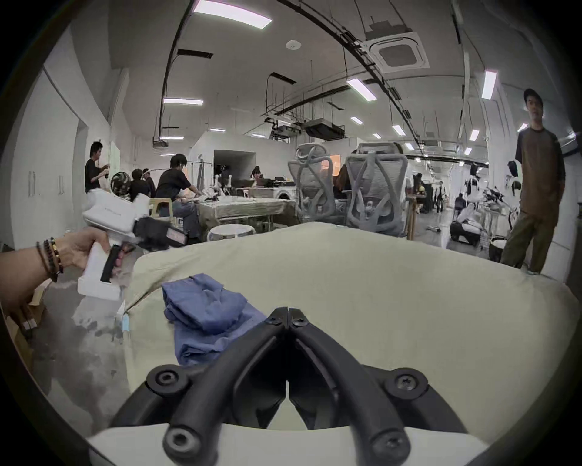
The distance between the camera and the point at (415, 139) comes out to 17.6 feet.
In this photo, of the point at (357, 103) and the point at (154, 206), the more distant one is the point at (357, 103).
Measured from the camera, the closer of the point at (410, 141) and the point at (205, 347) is the point at (205, 347).
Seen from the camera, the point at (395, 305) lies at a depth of 1.1 feet.
